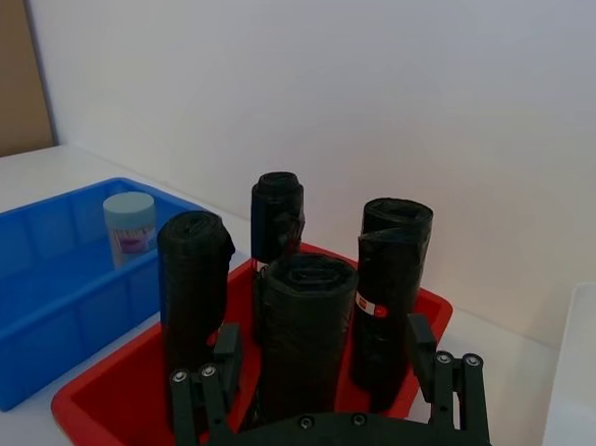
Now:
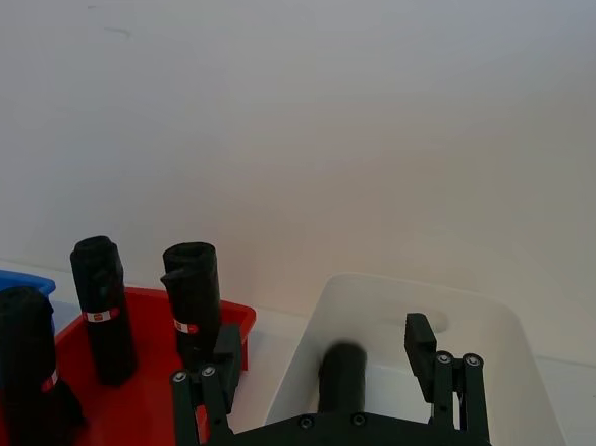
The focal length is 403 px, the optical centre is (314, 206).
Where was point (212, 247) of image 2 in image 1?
[430, 212]
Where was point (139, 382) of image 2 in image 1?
hidden
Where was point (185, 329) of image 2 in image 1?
[371, 310]
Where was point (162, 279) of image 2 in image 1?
[361, 239]
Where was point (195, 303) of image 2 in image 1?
[393, 280]
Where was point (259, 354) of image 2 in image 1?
hidden
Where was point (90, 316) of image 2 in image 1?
[259, 265]
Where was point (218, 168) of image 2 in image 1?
[425, 117]
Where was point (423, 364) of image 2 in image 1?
on the gripper
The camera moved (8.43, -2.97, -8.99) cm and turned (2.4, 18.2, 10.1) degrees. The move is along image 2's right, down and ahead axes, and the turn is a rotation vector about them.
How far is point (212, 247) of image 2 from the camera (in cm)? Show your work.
In image 1: (430, 212)
Lens distortion: small
Without the rotation = (430, 212) rotated by (-2.4, -18.2, -10.1) degrees = (300, 220)
Shift in x = 300 − 212 = 88 px
Pixels from centre = 300 − 314 = -14 px
Depth = (focal length × move right − pixels from centre × move ahead) / shift = (403 × 8.43 − (-14) × (-8.99)) / 88 = (3397.29 − 125.86) / 88 = 3271.43 / 88 = 37.2 cm
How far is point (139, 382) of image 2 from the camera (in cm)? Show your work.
In image 1: hidden, so can't triangulate
Estimated depth ≈ 42.7 cm
